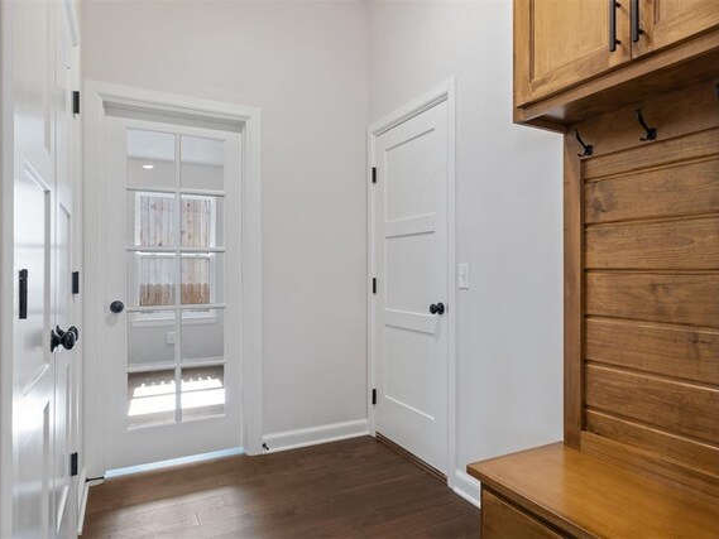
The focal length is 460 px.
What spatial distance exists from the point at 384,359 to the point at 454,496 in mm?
1016

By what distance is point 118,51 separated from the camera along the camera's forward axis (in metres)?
2.64

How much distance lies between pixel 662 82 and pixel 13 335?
62.1 inches

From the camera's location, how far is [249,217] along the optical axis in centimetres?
295

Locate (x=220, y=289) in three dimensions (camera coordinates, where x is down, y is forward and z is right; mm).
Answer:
(130, 2955, -889)

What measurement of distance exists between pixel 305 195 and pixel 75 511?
82.3 inches

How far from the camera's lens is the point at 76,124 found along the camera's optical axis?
7.13 ft

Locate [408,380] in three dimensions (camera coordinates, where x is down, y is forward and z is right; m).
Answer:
(0.69, 2.83, 0.31)

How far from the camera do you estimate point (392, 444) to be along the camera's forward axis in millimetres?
2979

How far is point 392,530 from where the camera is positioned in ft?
6.64

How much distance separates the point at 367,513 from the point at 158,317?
1653 mm

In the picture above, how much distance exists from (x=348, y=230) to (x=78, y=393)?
185cm

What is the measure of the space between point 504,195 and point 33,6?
174cm

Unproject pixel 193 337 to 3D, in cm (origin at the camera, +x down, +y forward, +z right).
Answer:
(43, 289, -103)

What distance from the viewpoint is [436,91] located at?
253cm

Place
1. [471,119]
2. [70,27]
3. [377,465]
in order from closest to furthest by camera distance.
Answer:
[70,27] → [471,119] → [377,465]

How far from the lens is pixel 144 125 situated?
9.14 ft

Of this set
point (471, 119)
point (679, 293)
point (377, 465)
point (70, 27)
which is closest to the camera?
point (679, 293)

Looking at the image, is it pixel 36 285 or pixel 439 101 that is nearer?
pixel 36 285

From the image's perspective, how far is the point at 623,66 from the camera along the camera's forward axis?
117 cm

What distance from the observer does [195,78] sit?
2.83m

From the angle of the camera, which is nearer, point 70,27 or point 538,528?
point 538,528

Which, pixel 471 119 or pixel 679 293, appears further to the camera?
pixel 471 119
